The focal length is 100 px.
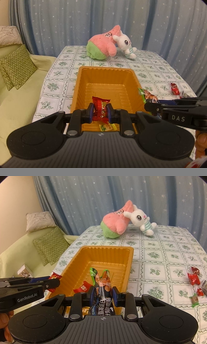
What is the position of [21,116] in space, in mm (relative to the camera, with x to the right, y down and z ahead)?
(-618, 269, 529)

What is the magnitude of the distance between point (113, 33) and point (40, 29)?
2.917ft

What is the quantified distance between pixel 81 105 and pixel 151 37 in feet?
2.738

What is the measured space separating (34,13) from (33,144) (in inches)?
49.19

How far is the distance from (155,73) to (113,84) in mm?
275

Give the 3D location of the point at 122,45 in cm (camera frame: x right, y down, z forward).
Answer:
(11.8, -20.5, 50.4)

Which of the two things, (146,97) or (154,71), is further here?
(154,71)

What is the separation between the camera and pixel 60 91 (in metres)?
0.337

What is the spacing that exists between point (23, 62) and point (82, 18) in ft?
2.494

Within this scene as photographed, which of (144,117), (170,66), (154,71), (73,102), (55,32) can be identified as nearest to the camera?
(144,117)

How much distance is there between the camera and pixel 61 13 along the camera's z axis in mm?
687

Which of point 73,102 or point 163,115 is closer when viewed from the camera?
point 163,115

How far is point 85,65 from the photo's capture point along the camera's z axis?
480 mm

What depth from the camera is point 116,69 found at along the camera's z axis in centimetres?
36.8

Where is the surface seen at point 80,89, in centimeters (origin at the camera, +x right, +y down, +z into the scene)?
(-6.2, 2.4, 29.1)

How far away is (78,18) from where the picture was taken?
70.9cm

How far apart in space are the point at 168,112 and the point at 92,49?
459 millimetres

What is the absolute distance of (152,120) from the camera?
0.075m

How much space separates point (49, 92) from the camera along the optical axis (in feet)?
1.054

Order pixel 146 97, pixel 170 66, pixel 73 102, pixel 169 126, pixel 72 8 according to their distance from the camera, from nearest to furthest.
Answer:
1. pixel 169 126
2. pixel 146 97
3. pixel 73 102
4. pixel 170 66
5. pixel 72 8

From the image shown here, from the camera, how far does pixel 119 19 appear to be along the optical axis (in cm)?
68.4

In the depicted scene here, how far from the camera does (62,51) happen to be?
600 millimetres

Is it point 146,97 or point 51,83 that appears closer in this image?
point 146,97
